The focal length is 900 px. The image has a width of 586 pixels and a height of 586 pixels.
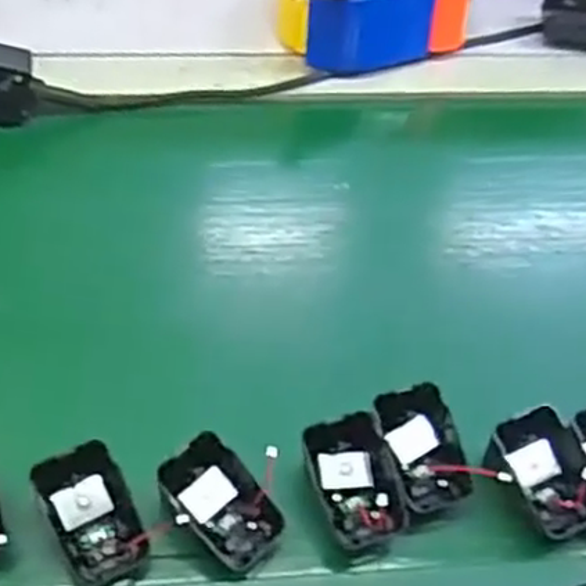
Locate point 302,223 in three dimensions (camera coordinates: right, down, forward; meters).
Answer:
(0.009, -0.067, 0.879)

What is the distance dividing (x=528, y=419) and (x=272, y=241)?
41.6cm

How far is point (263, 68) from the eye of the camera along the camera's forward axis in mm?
774

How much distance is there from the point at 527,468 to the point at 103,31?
1.608 ft

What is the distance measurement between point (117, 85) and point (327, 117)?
187 millimetres

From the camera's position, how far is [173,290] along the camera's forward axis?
0.897 m

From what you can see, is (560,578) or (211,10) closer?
(560,578)

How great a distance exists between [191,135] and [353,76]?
149 mm

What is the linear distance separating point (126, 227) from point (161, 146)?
0.298 feet

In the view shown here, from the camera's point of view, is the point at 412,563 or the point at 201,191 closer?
the point at 412,563

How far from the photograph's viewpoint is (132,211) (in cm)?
83.8

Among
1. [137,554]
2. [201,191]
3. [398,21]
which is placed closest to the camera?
[137,554]

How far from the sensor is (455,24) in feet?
2.486

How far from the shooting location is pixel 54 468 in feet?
1.484

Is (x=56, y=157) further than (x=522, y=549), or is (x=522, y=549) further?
(x=56, y=157)

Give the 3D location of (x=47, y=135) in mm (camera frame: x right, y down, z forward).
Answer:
(-215, -138, 784)

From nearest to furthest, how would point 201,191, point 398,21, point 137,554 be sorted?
point 137,554
point 398,21
point 201,191

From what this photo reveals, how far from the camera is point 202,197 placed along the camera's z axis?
83.8cm

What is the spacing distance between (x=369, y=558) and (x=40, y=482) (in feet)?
0.605

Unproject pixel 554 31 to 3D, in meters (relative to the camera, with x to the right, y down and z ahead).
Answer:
(0.228, -0.228, 0.817)

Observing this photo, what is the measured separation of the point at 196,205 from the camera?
0.842 metres

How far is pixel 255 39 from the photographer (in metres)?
0.775

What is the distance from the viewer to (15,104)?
0.677m
